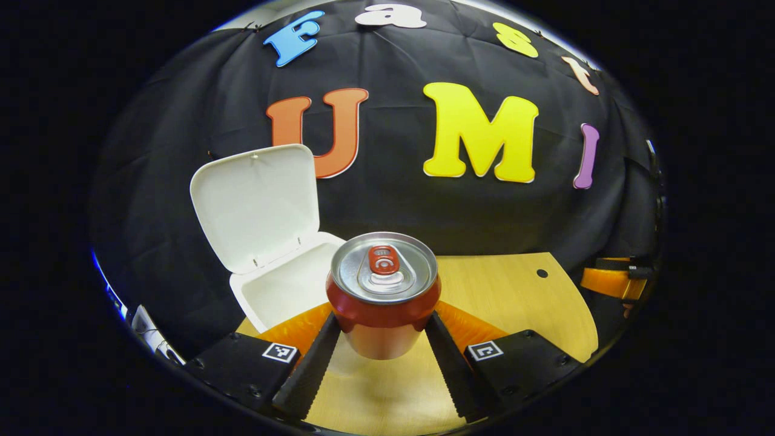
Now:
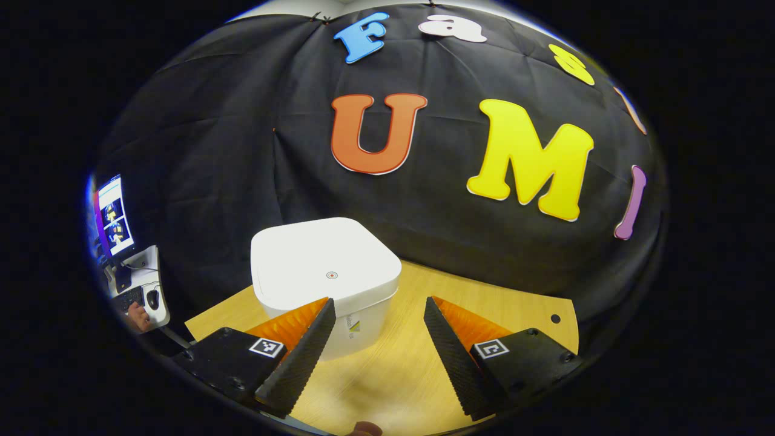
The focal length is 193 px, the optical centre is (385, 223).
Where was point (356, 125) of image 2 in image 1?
[296, 130]
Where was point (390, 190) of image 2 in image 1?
[345, 190]
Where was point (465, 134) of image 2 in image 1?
[413, 120]
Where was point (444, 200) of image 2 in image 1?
[403, 188]
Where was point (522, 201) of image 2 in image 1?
[479, 173]
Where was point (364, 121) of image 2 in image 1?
[304, 124]
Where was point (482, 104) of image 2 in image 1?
[425, 88]
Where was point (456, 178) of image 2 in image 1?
[412, 165]
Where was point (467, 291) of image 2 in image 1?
[449, 267]
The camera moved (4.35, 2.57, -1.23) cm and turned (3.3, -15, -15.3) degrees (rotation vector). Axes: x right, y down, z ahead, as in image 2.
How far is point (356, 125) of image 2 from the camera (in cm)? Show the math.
Same point in image 1: (296, 130)
Lens distortion: too large to triangulate
Depth by eye: about 50.5 cm
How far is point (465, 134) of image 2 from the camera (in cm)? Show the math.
Same point in image 1: (413, 120)
Lens distortion: too large to triangulate
Depth by eye: about 39.8 cm
